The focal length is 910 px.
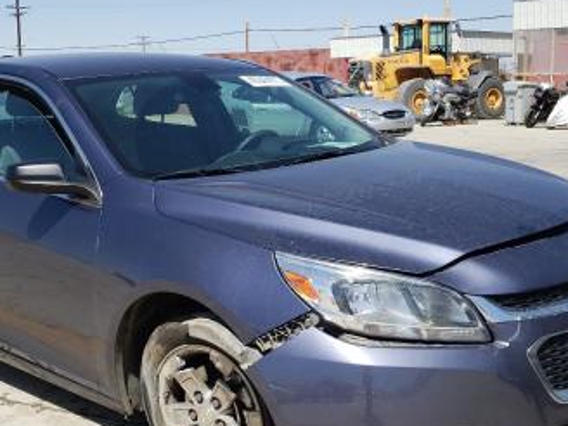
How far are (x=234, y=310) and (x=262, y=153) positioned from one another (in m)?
1.08

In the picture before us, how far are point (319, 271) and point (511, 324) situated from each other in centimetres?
61

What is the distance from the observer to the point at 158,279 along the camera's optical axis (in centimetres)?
320

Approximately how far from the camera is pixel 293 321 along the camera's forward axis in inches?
112

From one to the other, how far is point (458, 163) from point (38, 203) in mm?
1766

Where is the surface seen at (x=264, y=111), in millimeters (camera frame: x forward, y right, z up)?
(4248, -93, 471)

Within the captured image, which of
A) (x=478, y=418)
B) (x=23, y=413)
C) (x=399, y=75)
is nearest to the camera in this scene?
(x=478, y=418)

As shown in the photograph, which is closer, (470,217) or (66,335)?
(470,217)

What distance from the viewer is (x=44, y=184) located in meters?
3.50

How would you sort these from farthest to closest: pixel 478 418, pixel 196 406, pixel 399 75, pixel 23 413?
1. pixel 399 75
2. pixel 23 413
3. pixel 196 406
4. pixel 478 418

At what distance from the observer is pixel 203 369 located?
3.23 metres

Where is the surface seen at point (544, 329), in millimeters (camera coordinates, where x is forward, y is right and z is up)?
(2828, 808, -363)

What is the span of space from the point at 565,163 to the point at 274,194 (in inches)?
493

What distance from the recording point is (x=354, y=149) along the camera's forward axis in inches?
163

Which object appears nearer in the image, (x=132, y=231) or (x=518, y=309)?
(x=518, y=309)

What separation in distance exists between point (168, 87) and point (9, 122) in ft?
2.39

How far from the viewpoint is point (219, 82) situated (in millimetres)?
4338

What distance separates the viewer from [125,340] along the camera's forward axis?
3.43m

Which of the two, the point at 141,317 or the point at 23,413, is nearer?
the point at 141,317

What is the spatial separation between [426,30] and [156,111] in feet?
82.6

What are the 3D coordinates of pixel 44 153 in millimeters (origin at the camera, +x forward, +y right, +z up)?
(3834, -1010, 251)

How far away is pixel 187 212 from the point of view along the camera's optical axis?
3.23 metres

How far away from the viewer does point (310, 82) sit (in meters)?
18.9
